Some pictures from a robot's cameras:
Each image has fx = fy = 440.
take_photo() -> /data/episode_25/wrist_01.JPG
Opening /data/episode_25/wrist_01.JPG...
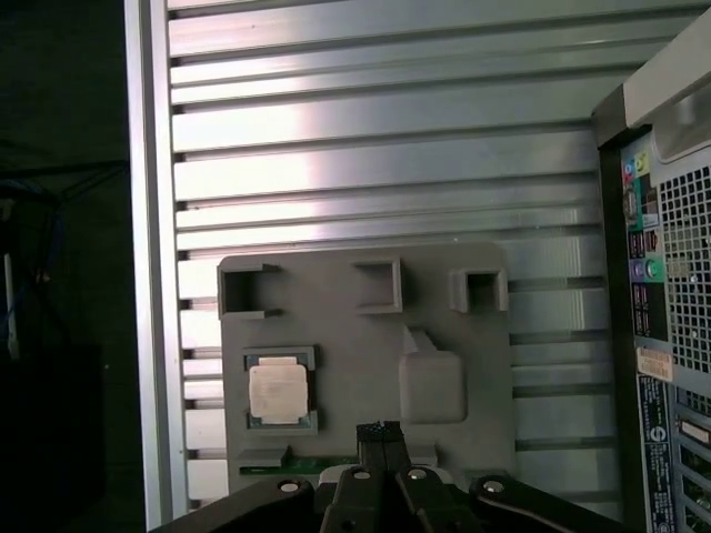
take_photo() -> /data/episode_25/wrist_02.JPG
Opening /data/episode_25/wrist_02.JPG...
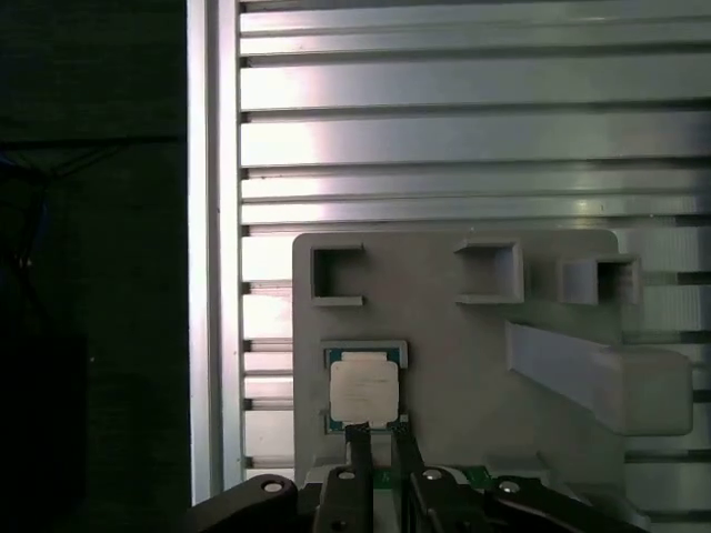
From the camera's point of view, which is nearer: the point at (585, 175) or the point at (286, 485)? point at (286, 485)
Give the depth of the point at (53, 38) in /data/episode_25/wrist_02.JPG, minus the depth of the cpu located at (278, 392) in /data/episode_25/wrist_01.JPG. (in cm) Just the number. 86.9
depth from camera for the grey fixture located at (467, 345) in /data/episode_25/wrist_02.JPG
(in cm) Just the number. 29.3
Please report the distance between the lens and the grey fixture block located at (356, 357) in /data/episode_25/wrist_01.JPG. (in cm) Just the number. 33.4
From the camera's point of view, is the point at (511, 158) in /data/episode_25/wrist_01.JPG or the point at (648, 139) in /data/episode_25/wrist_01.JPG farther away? point at (511, 158) in /data/episode_25/wrist_01.JPG
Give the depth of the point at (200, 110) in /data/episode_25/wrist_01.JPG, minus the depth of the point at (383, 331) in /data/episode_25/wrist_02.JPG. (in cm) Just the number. 6.4
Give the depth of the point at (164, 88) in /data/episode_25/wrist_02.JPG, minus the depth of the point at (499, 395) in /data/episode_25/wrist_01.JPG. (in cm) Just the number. 84.5
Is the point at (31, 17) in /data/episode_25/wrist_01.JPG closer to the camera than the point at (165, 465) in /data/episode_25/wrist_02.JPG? No
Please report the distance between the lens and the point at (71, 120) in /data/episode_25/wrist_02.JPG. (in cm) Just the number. 117.9
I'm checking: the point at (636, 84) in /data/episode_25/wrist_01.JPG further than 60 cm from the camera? No
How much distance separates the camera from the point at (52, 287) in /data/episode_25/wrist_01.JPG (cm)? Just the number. 124.4
